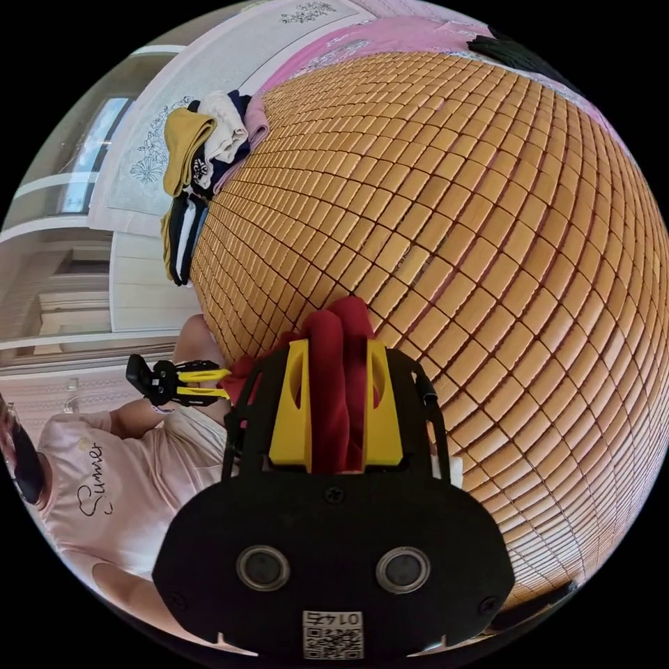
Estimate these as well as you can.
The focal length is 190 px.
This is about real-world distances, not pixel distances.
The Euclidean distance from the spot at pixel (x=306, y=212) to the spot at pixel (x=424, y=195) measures 6.7 inches.
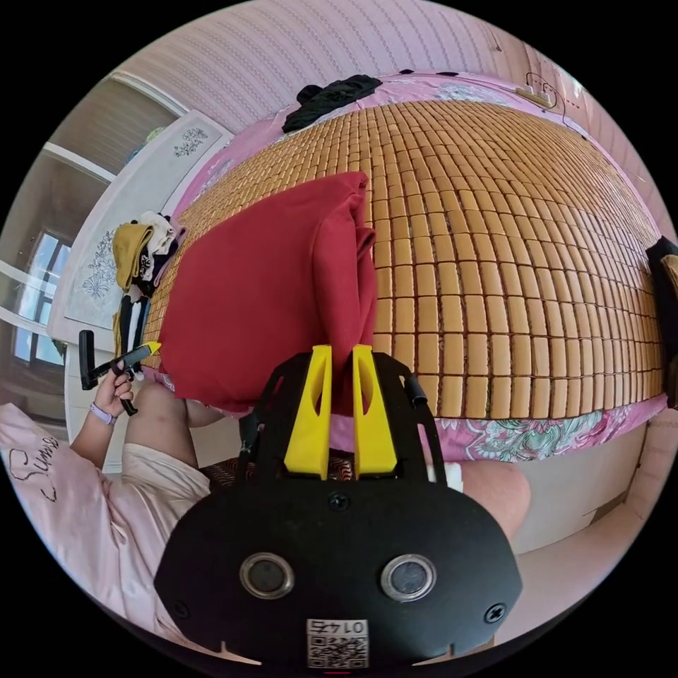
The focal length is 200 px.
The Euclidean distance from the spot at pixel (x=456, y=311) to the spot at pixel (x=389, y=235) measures 5.4 inches.
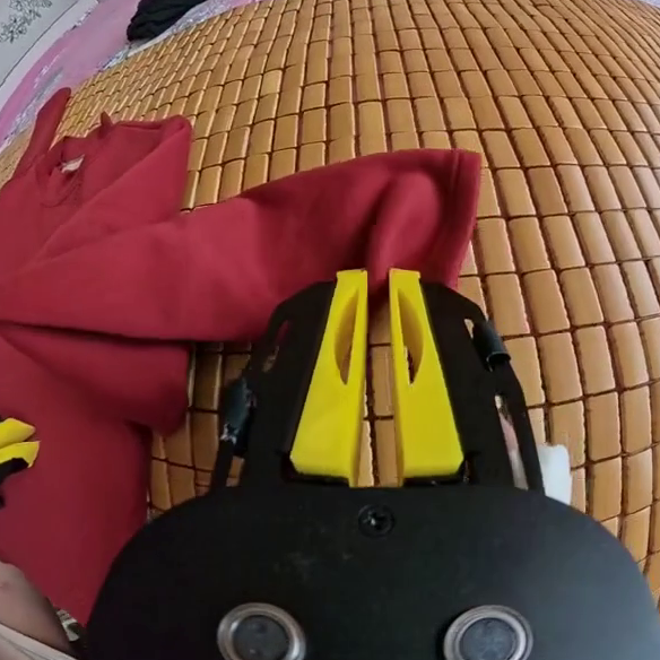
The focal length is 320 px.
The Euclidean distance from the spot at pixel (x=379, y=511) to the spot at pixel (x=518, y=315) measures 6.7 inches.
